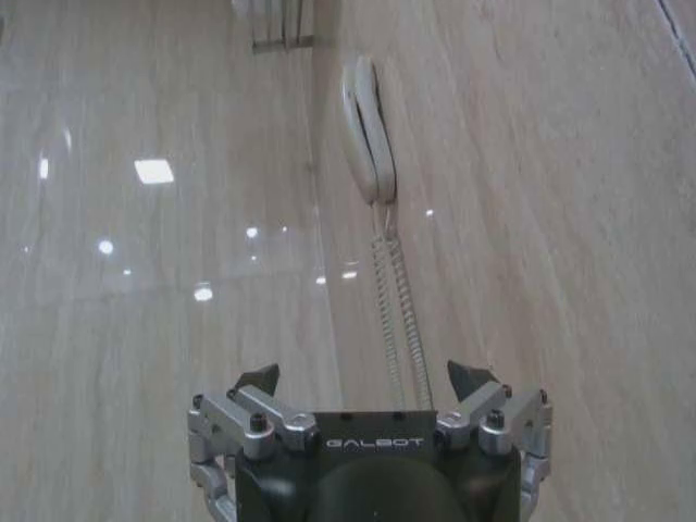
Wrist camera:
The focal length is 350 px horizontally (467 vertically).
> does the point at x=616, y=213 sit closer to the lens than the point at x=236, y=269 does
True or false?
True.
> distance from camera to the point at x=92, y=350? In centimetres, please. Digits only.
93.7
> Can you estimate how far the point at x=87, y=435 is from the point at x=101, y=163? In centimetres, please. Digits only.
58.7
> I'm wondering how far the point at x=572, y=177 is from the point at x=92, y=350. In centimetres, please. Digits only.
111.2
